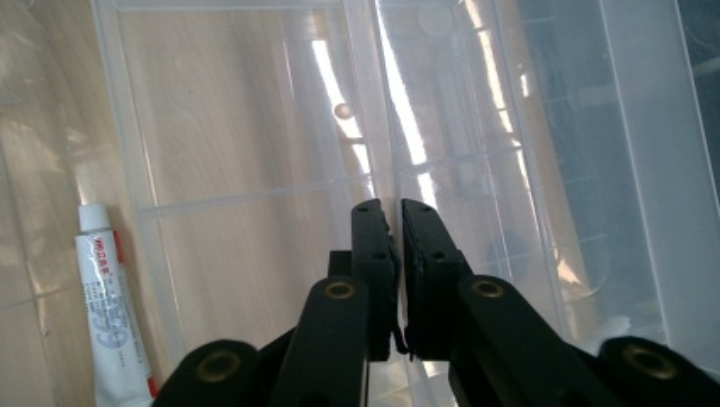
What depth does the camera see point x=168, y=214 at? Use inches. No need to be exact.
10
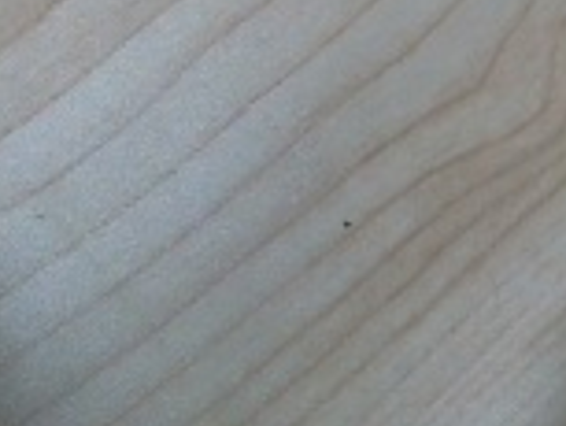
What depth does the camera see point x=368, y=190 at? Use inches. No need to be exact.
4
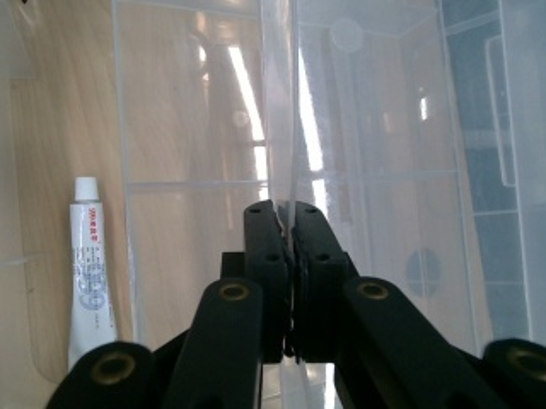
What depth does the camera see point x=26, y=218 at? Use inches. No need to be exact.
9
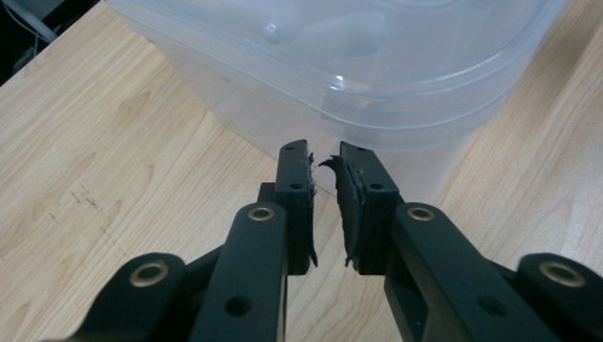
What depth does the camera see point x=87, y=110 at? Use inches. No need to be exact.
11
